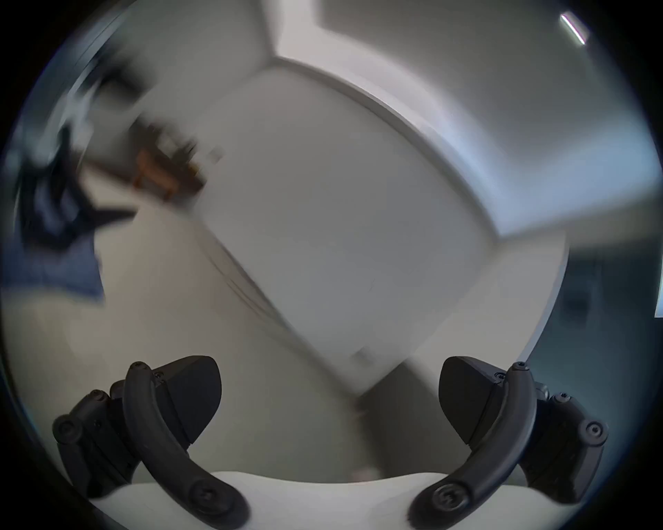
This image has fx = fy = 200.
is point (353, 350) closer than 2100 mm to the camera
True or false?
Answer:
True
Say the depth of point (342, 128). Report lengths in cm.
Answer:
~148.5 cm
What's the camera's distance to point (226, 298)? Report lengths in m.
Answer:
~0.868 m
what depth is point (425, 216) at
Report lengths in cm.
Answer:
~147.4 cm
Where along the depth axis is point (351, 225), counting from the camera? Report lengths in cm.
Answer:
~145.9 cm
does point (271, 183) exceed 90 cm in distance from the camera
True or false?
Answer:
True
